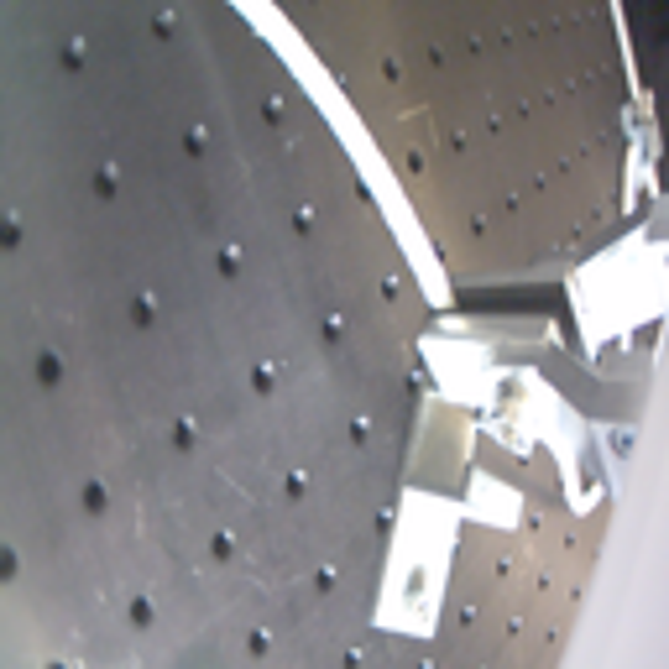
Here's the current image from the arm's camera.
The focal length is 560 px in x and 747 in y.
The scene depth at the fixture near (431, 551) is 181 mm.
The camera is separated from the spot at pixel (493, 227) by 207 mm.
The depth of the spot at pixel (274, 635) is 147 mm.
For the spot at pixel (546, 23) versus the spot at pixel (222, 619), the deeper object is the spot at pixel (546, 23).
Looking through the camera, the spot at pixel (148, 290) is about 128 mm away.
